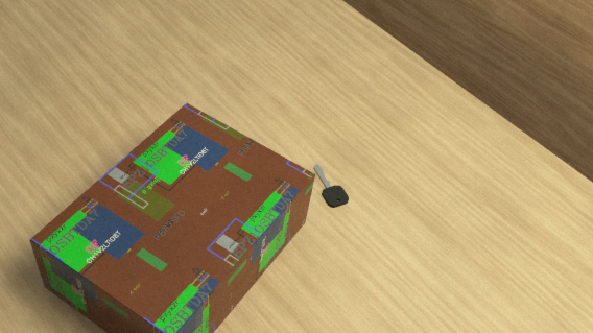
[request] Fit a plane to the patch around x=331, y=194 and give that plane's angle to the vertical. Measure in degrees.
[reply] 89
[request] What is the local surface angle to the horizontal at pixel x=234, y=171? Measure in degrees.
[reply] 0
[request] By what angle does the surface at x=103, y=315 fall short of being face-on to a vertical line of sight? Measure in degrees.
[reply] 90
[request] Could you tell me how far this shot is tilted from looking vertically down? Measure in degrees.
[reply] 42
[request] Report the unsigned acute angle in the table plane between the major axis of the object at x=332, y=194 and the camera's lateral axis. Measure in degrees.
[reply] 64
